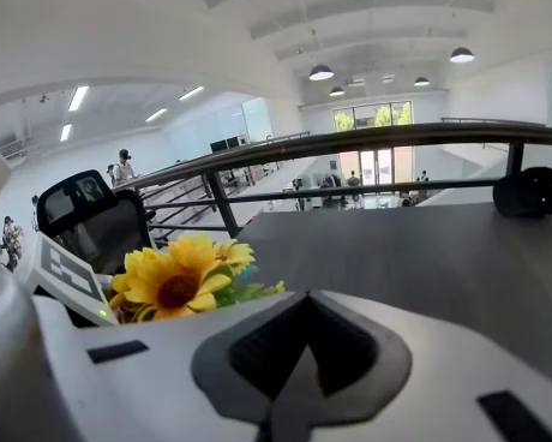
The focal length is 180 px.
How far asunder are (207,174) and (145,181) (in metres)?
0.624

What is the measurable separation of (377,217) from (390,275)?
0.808 feet

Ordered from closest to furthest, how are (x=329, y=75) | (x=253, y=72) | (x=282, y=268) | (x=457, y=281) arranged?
(x=457, y=281) < (x=282, y=268) < (x=329, y=75) < (x=253, y=72)

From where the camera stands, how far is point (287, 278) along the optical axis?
1.300 feet

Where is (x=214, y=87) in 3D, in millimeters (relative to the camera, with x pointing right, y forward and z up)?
(-1150, 2606, 2236)

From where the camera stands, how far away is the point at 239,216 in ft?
10.268

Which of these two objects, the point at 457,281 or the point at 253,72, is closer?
the point at 457,281

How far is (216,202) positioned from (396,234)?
88.4 cm

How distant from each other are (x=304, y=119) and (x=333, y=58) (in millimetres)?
2211

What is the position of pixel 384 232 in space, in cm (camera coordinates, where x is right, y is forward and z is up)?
(28.9, 43.2, -3.7)

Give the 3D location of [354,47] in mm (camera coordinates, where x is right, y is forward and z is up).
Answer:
(1972, 3321, 4762)

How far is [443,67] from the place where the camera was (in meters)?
2.741

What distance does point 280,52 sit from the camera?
11.625 feet

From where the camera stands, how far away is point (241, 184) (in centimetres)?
406.7

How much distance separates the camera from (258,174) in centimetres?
412.7

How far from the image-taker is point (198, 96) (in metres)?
4.179

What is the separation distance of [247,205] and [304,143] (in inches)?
111.87

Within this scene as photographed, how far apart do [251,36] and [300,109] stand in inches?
118.37

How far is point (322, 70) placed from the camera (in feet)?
8.858

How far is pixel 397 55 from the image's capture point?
3.073 m

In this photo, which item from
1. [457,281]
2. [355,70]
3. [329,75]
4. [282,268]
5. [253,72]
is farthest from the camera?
[355,70]

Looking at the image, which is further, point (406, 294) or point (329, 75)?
point (329, 75)
